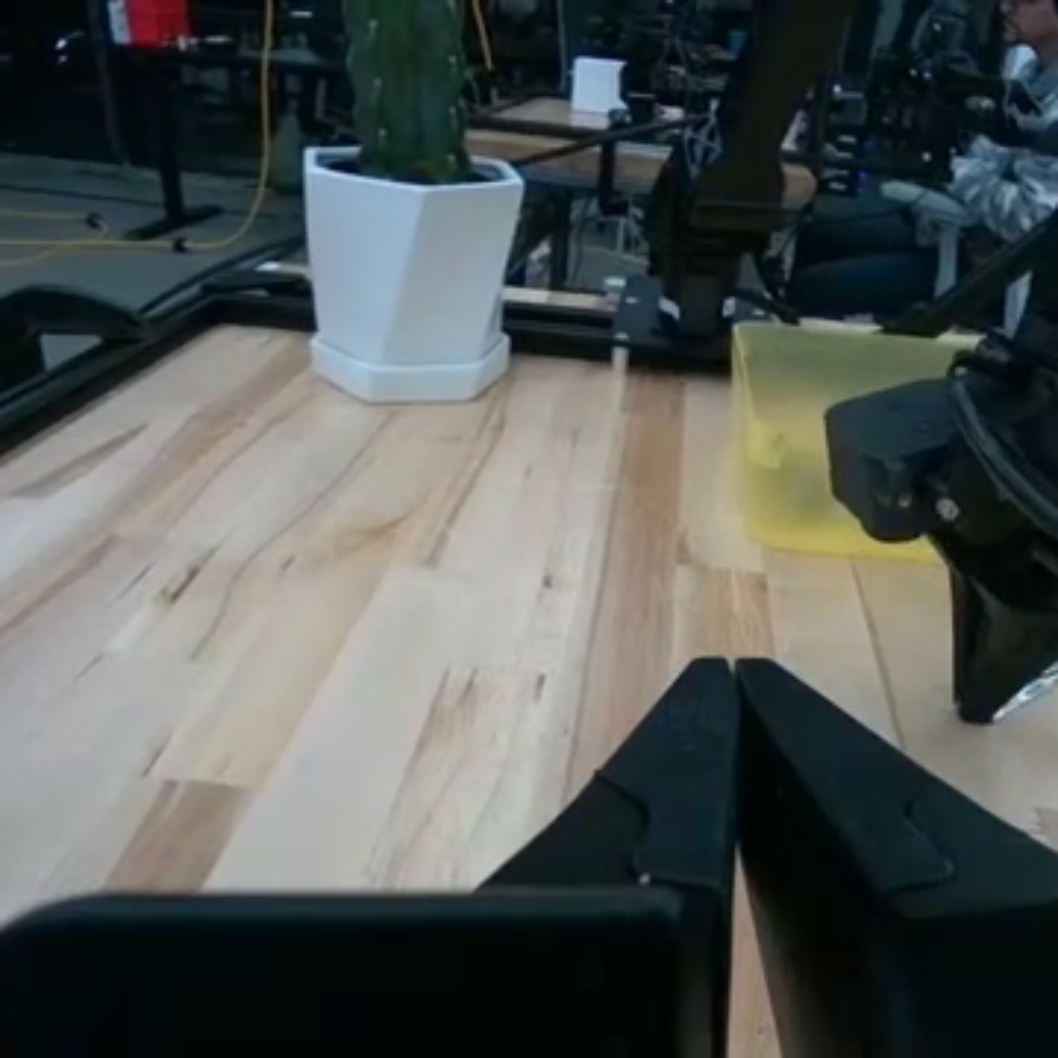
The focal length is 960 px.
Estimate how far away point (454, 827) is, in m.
0.30
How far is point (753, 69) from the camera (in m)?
0.56
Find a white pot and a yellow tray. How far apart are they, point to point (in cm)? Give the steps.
White pot: at (409, 245), depth ≈ 56.0 cm
Yellow tray: at (809, 368), depth ≈ 61.0 cm
Gap in the image plane ≈ 25.1 cm
Depth gap = 61.0 - 56.0 = 5.0 cm
Straight-line distance = √(gap in the image plane² + depth gap²) = √(25.1² + 5.0²) = 25.6 cm
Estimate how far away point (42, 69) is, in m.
4.39
